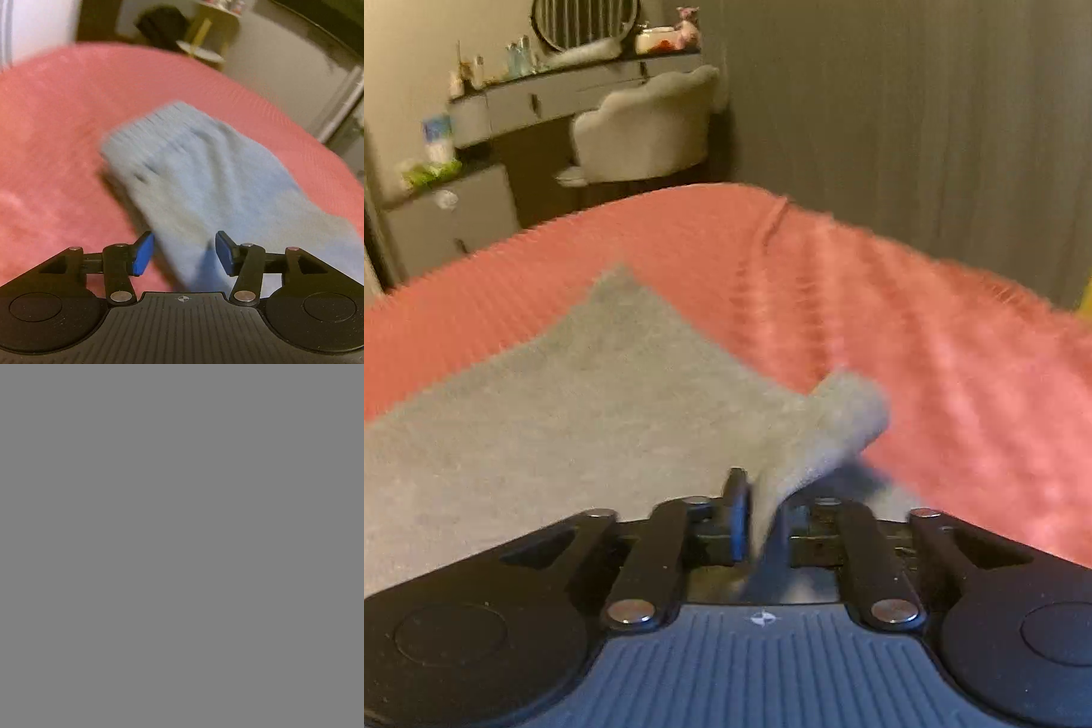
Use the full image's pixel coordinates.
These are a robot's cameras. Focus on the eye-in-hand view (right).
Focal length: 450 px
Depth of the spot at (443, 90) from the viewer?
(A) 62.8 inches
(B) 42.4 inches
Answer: B
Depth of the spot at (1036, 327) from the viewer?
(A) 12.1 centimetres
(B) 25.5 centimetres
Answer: B
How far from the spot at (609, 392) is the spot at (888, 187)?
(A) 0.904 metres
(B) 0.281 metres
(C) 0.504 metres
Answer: A
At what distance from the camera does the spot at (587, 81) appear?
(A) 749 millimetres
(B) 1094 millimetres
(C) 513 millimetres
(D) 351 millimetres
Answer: B
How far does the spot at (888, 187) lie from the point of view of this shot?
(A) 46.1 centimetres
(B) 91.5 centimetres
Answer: B
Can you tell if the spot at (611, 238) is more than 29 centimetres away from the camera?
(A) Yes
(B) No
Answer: A
